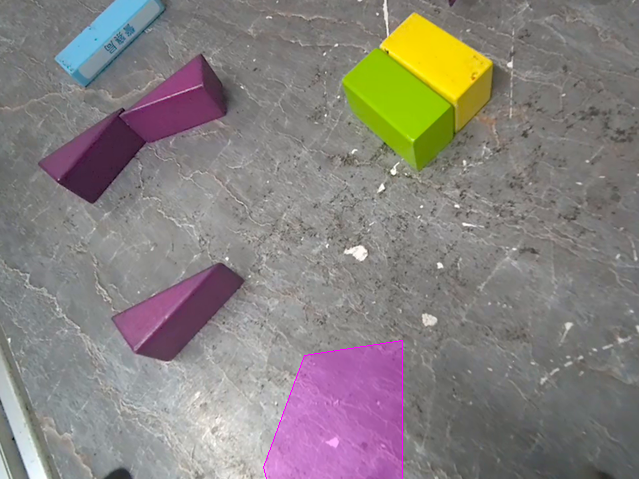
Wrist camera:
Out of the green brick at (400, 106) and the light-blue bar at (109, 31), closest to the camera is the green brick.
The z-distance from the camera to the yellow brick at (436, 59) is 23.7 cm.
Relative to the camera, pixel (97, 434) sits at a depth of 25.2 cm.
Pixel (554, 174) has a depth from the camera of 22.5 cm.
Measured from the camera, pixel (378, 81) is 24.4 cm away.
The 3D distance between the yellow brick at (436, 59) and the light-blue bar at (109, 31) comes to 25.4 cm.
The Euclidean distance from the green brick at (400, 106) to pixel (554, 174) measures 8.9 cm.
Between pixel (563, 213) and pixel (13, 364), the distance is 32.3 cm.
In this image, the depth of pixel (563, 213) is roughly 21.7 cm.
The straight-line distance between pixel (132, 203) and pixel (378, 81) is 17.5 cm.
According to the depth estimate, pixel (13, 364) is 28.5 cm from the camera.
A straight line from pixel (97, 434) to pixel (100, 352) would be 4.2 cm long.
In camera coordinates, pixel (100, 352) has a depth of 27.0 cm.
